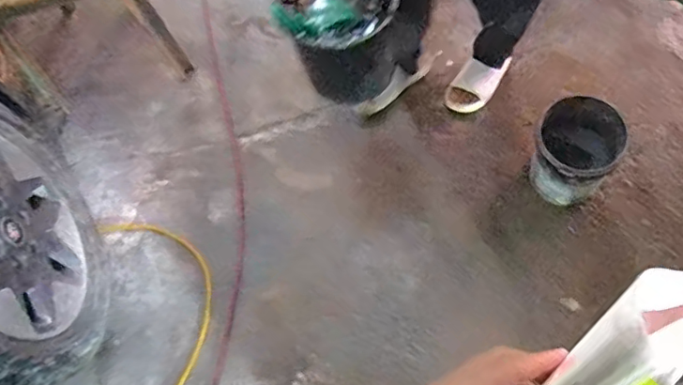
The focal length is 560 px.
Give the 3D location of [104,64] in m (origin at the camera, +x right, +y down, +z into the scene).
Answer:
(-0.762, -0.414, 2.014)

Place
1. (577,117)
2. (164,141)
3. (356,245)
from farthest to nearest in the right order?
(164,141)
(356,245)
(577,117)

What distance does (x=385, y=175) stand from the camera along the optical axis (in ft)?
5.614

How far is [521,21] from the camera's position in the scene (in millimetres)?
1475

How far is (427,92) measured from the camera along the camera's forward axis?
70.10 inches

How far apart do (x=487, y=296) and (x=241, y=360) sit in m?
0.678

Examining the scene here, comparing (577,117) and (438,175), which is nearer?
(577,117)

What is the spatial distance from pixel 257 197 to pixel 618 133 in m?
1.036

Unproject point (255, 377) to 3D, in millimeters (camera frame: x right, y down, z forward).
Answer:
(-221, 490, 1494)

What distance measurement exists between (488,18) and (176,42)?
1.039 meters

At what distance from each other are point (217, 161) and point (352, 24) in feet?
2.402

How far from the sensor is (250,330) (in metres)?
1.563

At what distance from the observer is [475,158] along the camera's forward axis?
1.696 metres

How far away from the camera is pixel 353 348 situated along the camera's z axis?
1.457 m

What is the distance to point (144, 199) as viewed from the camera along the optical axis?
5.740ft

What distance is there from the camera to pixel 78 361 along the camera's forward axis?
1.348 meters

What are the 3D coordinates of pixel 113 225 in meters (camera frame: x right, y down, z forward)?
(-0.642, 0.101, 1.722)

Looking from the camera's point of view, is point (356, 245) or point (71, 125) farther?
point (71, 125)

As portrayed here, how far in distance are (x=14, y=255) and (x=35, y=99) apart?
32.27 inches

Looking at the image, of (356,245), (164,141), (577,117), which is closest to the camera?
(577,117)

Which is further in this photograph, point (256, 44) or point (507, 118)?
point (256, 44)

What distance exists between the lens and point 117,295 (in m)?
1.610

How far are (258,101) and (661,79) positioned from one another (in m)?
1.268
